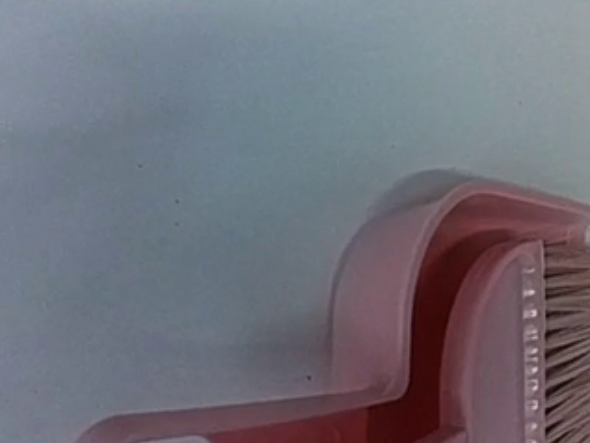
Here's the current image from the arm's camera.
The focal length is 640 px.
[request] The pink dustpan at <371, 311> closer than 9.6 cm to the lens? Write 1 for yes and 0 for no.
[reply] 0
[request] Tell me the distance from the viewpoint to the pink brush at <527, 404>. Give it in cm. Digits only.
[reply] 17.8
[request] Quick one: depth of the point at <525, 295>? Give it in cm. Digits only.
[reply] 18.2
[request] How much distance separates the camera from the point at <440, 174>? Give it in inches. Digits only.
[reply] 7.9
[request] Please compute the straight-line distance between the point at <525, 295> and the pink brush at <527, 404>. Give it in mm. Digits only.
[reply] 34
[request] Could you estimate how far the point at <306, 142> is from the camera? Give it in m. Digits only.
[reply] 0.176
